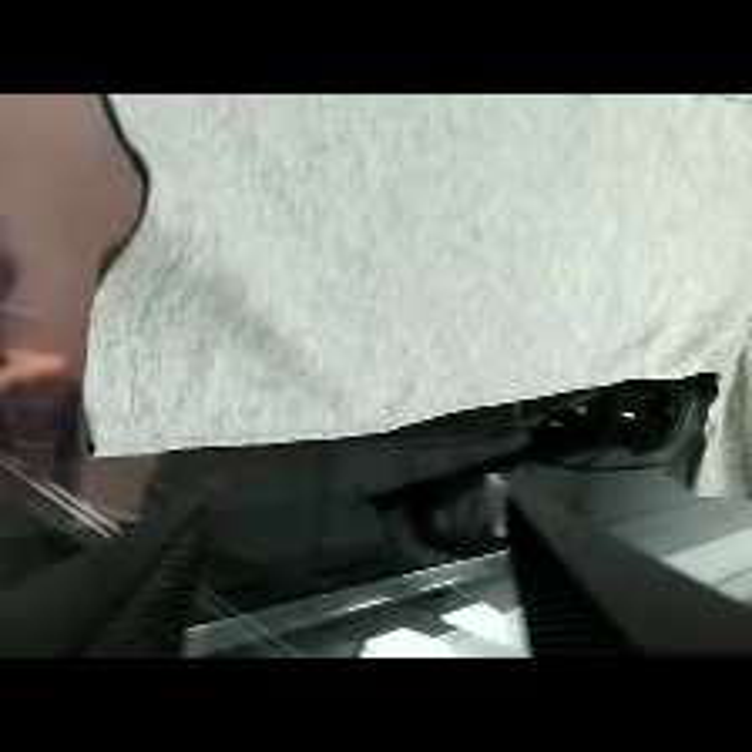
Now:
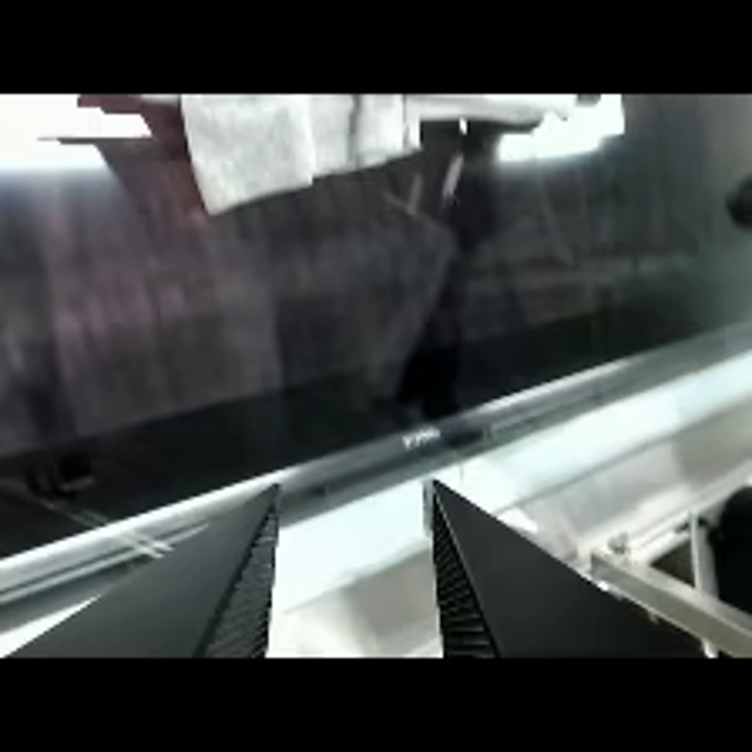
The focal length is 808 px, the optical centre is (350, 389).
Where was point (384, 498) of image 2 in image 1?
[499, 622]
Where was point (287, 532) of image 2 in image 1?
[417, 649]
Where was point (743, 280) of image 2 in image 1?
out of view
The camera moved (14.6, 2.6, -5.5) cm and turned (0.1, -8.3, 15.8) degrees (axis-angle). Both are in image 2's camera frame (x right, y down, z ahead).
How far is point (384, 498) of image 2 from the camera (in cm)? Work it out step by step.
Same point in image 1: (499, 622)
Lens distortion: small
With the camera's turn undone = (499, 622) rotated by (-0.1, 8.3, -15.8) degrees = (685, 566)
Shift in x = 685 - 384 = 301 px
Pixels from centre = 685 - 350 = 335 px
Depth = (focal length * move right - pixels from centre * move ahead) / shift = (808 * 14.6 - 335 * (-5.5)) / 301 = (11796.8 - (-1842.5)) / 301 = 13639.3 / 301 = 45.3 cm
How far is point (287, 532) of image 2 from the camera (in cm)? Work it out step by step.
Same point in image 1: (417, 649)
Lens distortion: small
With the camera's turn undone = (417, 649) rotated by (-0.1, 8.3, -15.8) degrees = (607, 613)
Shift in x = 607 - 287 = 320 px
Pixels from centre = 607 - 350 = 257 px
Depth = (focal length * move right - pixels from centre * move ahead) / shift = (808 * 14.6 - 257 * (-5.5)) / 320 = (11796.8 - (-1413.5)) / 320 = 13210.3 / 320 = 41.3 cm
